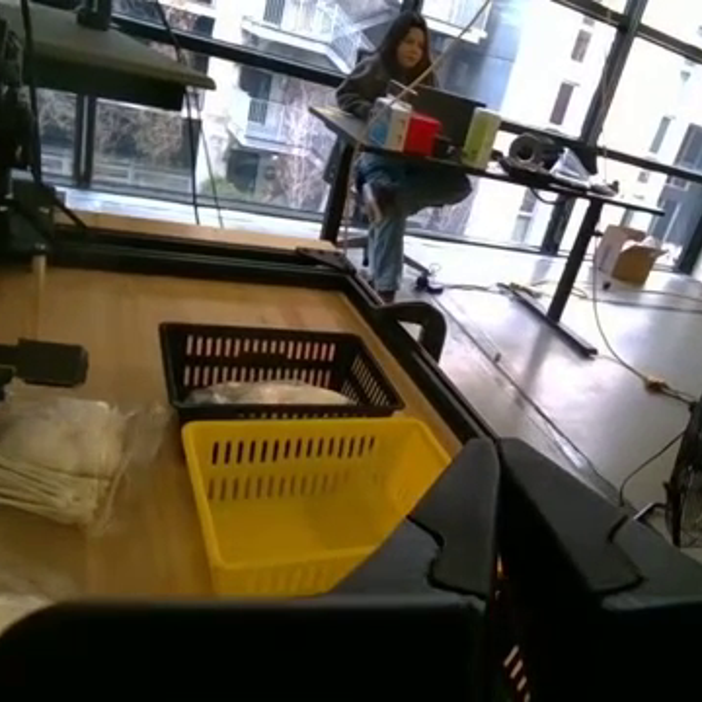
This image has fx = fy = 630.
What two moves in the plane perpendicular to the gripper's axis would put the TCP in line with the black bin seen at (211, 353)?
The in-plane displacement from the gripper axis to the black bin seen at (211, 353) amounts to 18.7 cm to the left and 11.4 cm down.
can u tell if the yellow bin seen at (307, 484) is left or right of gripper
Pretty sure it's left.
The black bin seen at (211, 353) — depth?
That's 47.5 cm.
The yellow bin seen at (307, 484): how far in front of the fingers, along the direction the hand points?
Estimated 24.8 cm.
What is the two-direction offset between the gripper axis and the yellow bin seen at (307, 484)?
Shift 9.8 cm to the left and 16.4 cm down.
